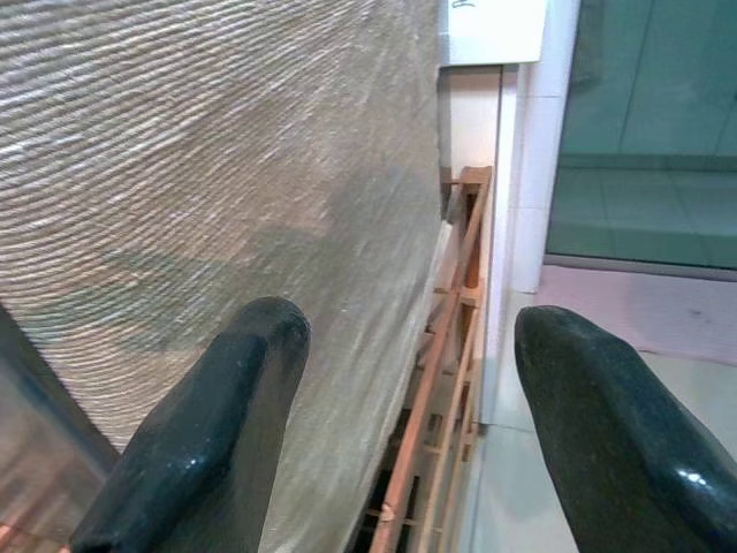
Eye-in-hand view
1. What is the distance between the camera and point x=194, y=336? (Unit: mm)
Approx. 125 mm.
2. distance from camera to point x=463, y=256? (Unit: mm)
Approx. 520 mm.
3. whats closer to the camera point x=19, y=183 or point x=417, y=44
Point x=19, y=183.
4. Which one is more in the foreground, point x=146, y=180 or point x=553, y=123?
Point x=146, y=180.
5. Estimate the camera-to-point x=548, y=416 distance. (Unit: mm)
Approx. 86 mm.
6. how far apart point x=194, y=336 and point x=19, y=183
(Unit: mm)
Approx. 56 mm.
